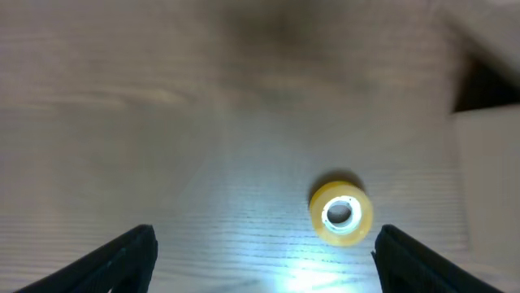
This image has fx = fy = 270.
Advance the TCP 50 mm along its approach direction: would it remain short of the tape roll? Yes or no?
Yes

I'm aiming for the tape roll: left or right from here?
Right

